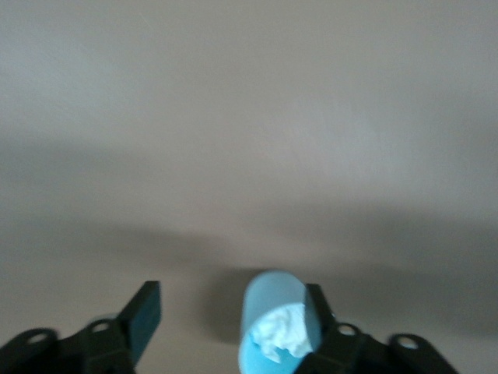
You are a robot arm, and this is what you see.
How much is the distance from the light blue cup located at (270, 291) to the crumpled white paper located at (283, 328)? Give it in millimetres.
29mm.
